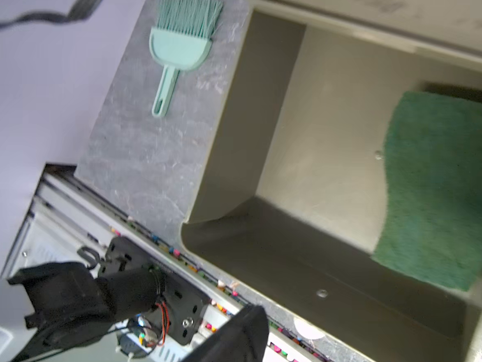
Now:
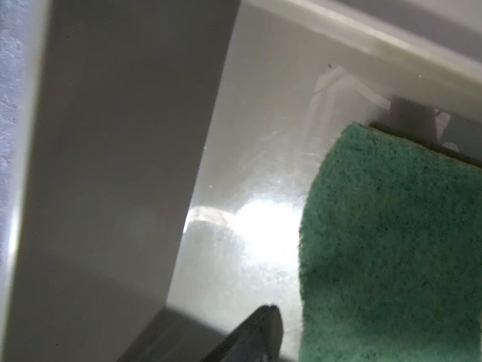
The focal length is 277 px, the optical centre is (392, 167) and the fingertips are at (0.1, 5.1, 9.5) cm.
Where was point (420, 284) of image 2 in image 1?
[446, 164]
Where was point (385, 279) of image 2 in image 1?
[426, 163]
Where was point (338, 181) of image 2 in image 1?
[401, 117]
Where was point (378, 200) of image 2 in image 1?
[420, 123]
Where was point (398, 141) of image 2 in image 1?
[428, 93]
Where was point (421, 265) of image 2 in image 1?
[445, 153]
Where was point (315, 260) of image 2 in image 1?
[391, 159]
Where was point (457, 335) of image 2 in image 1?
[470, 193]
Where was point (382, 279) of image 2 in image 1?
[425, 164]
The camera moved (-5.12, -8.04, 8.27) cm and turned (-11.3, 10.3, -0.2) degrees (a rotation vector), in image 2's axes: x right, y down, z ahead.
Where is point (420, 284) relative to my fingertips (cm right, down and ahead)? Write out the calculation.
Same point in image 1: (446, 164)
Lens distortion: small
With the camera's turn undone = (446, 164) rotated by (11.3, -10.3, 0.2) degrees = (396, 109)
Disparity in y = 109 − 284 = -175 px
Pixels from centre = 109 − 167 = -58 px
Depth = (focal length × move down − pixels from centre × move ahead) ÷ disparity = (277 × (-8.04) − (-58) × 8.27) ÷ (-175) = (-2227.08 − (-479.66)) ÷ (-175) = -1747.42 ÷ (-175) = 10.0 cm
Right of the camera ≈ 1.0 cm
Down from the camera ≈ 4.0 cm
Offset = (right, down, depth) − fingertips = (1.0, 4.0, 10.0) − (0.1, 5.1, 9.5) = (0.9, -1.1, 0.5) cm
Between the fingers? maybe
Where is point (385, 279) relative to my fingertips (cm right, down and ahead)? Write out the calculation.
Same point in image 1: (426, 163)
Lens distortion: small
With the camera's turn undone = (426, 163) rotated by (11.3, -10.3, 0.2) degrees = (376, 108)
Disparity in y = 108 − 279 = -171 px
Pixels from centre = 108 − 167 = -59 px
Depth = (focal length × move down − pixels from centre × move ahead) ÷ disparity = (277 × (-8.04) − (-59) × 8.27) ÷ (-171) = (-2227.08 − (-487.93)) ÷ (-171) = -1739.15 ÷ (-171) = 10.2 cm
Right of the camera ≈ -0.3 cm
Down from the camera ≈ 3.8 cm
Offset = (right, down, depth) − fingertips = (-0.3, 3.8, 10.2) − (0.1, 5.1, 9.5) = (-0.4, -1.3, 0.7) cm
Between the fingers? maybe
